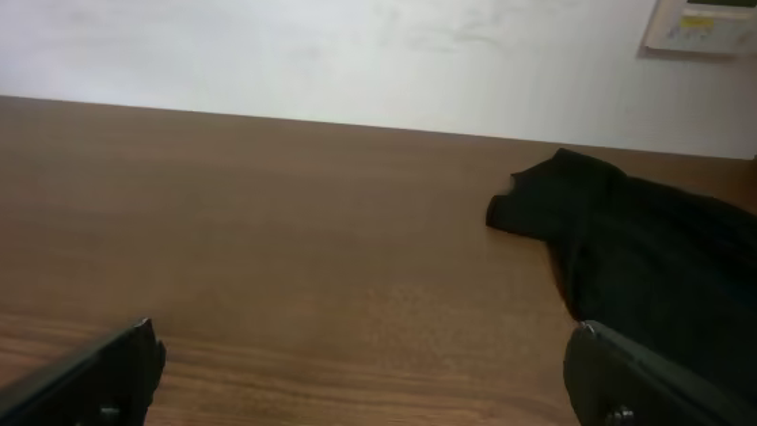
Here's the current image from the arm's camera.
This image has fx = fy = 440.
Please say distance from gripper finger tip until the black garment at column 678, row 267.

382 millimeters

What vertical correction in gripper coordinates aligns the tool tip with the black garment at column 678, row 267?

down: 148 millimeters

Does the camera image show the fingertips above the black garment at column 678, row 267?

no

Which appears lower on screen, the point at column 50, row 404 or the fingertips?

the point at column 50, row 404

